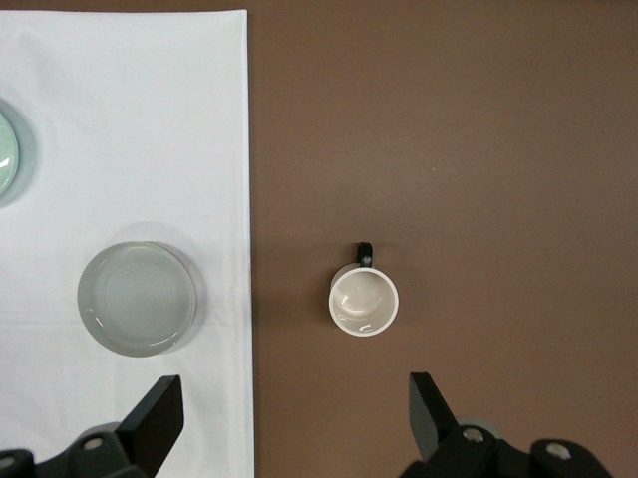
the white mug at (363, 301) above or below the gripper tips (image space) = above
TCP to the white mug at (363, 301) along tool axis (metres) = 0.43
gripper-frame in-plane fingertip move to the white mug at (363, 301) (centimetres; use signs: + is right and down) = (8, 9)
